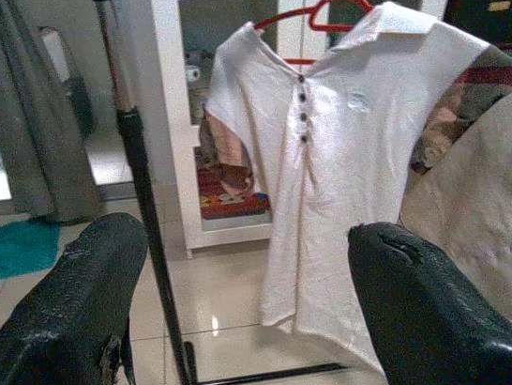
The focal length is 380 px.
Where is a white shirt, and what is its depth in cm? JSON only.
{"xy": [329, 149], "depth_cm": 49.7}
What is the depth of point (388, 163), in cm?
49.1
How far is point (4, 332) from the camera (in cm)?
6.2
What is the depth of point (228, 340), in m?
1.02
